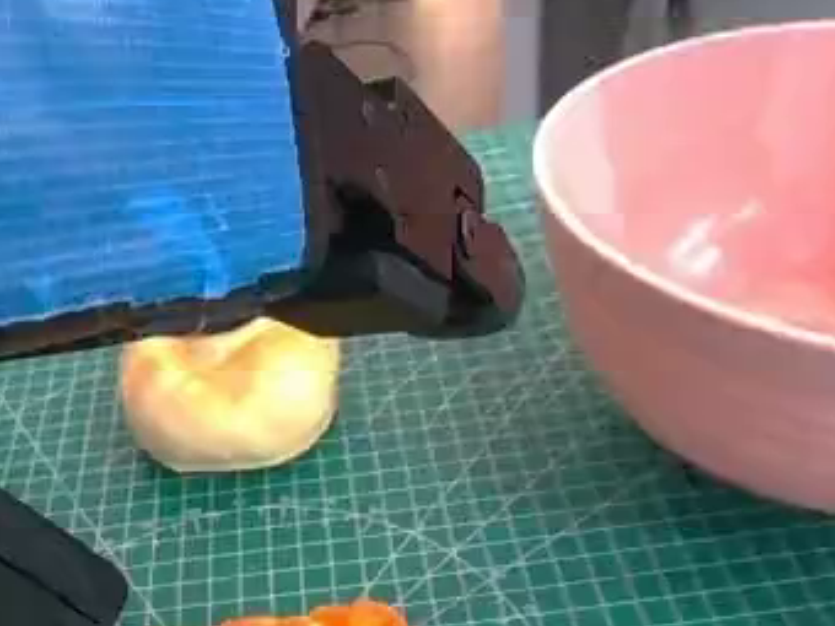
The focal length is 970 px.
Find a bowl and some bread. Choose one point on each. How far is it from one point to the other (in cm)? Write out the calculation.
Bowl: at (819, 229), depth ≈ 34.4 cm
Bread: at (241, 398), depth ≈ 31.4 cm
Difference across the image ≈ 21.5 cm
Depth difference = 34.4 − 31.4 = 3.0 cm
Straight-line distance = √(difference across the image² + depth difference²) = √(21.5² + 3.0²) = 21.7 cm
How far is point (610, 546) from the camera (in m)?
0.291
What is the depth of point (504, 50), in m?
1.461
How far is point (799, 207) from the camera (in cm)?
34.5
